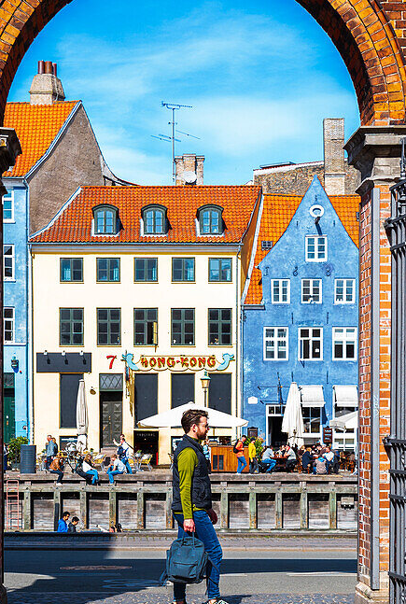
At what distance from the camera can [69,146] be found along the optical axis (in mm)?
47518

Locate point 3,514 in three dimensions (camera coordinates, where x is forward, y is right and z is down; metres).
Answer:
(8.54, -1.57, 1.67)

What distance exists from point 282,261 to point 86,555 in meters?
28.7

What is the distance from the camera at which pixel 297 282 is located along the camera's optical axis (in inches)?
1785

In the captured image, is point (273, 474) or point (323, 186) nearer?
point (273, 474)

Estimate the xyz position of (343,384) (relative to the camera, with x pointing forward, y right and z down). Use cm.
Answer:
(4467, 573, 334)

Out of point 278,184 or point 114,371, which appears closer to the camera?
point 114,371

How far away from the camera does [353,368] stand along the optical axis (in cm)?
4412

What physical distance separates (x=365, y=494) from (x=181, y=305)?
35.7 metres

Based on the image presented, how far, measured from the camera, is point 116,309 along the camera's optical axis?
44.3m

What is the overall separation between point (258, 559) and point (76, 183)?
33.0 metres

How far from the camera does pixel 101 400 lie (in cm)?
4391

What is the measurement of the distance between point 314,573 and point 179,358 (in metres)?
29.8

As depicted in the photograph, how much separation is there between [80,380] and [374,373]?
3461 centimetres

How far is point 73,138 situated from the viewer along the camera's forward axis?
4785 cm

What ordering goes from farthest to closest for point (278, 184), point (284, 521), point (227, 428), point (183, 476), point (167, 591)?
point (278, 184) → point (227, 428) → point (284, 521) → point (167, 591) → point (183, 476)

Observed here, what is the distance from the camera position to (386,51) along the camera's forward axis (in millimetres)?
8766

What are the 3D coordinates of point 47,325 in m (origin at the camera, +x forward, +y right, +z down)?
(44.00, -6.25, 0.94)

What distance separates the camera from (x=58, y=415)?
4336 cm

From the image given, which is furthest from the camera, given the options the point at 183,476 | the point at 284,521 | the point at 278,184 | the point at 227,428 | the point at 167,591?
the point at 278,184

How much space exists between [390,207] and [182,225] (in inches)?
1454

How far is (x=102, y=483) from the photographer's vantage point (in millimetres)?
25066

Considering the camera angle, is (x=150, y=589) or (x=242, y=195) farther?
(x=242, y=195)
